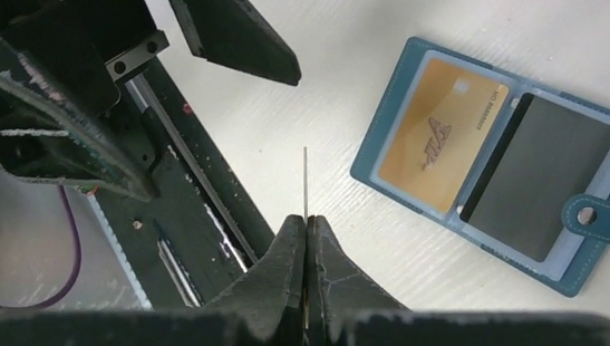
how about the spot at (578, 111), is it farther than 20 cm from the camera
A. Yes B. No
A. Yes
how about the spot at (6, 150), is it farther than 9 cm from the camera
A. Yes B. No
A. Yes
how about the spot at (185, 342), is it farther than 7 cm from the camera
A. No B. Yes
A. No
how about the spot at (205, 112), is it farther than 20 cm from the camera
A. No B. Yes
B. Yes
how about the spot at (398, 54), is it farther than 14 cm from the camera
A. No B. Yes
B. Yes
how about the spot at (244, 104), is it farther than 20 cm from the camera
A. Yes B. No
A. Yes
